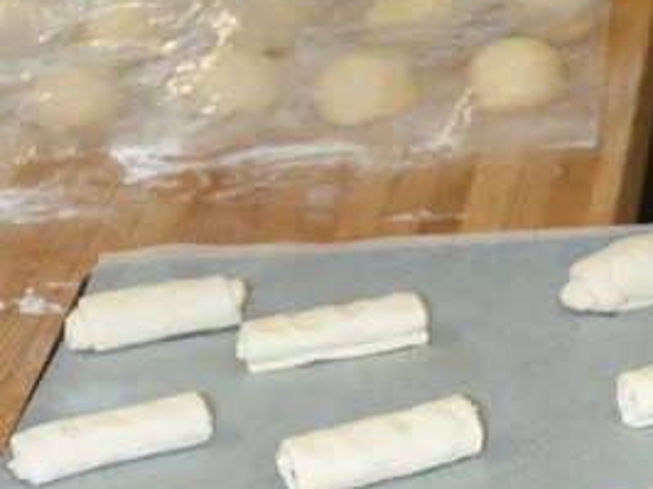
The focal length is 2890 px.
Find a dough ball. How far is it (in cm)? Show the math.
Pixel: (367, 87)
Edge pixels: (317, 97), (418, 77)
Span in pixels = sqrt((418 - 317)**2 + (97 - 77)**2) = 103 px
True span ~ 6.6 cm
Depth = focal length * true span / span in pixels = 2890 * 6.6 / 103 = 185.2 cm
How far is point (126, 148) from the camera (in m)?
1.849
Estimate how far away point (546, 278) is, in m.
1.619
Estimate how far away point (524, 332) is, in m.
1.578
